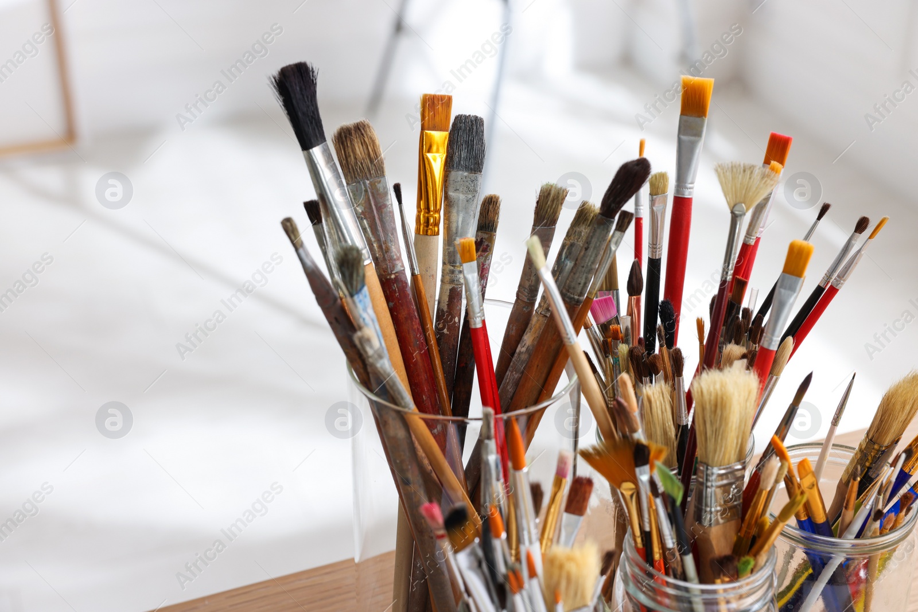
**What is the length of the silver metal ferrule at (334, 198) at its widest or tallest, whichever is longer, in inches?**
roughly 2.5 inches

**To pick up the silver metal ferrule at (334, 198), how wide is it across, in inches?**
roughly 0.6 inches

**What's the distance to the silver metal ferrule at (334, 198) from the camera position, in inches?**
roughly 26.0 inches

